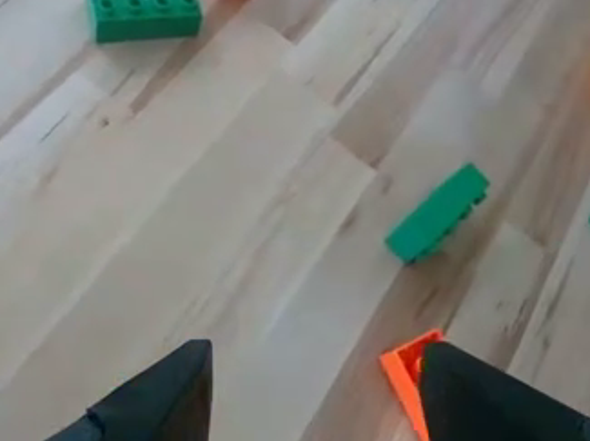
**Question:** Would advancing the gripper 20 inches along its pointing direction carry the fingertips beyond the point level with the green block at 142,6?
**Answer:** Yep.

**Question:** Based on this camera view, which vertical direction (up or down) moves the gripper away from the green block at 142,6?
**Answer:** Down.

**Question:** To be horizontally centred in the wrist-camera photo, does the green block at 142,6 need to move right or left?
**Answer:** Right.

